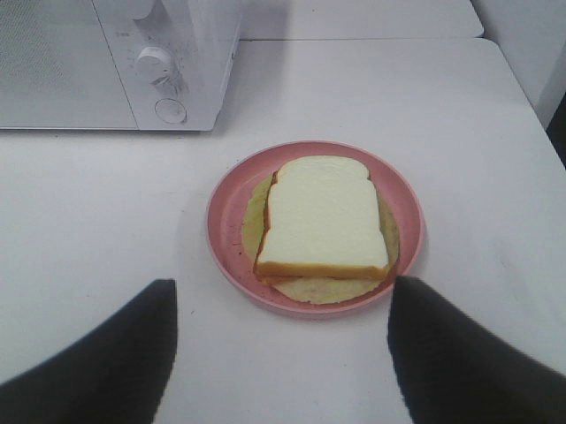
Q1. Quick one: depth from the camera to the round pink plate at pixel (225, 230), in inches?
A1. About 17.4 in.

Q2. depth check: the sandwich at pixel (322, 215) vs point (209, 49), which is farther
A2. Point (209, 49).

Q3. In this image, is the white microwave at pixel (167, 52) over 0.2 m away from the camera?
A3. Yes.

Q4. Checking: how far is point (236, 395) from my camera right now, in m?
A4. About 0.345 m.

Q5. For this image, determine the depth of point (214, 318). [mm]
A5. About 388 mm.

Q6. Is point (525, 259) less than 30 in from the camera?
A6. Yes.

